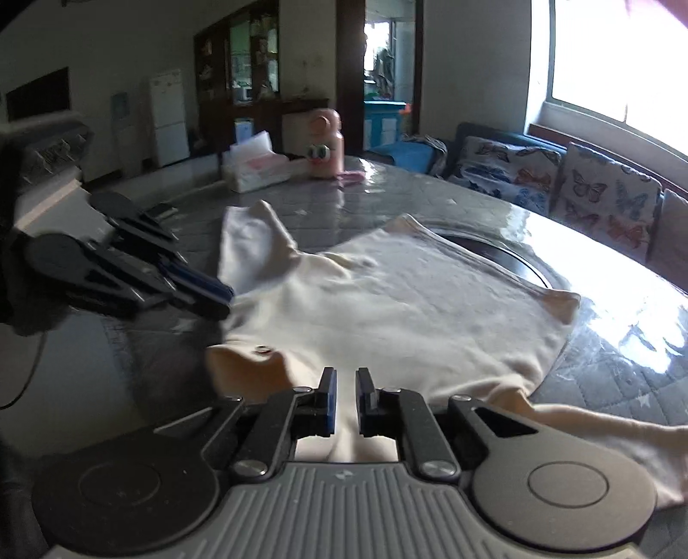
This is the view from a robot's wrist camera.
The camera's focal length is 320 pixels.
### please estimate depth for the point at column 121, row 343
Close to 0.27 m.

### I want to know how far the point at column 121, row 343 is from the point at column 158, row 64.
About 5.21 m.

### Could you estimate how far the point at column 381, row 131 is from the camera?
Roughly 3.27 m.

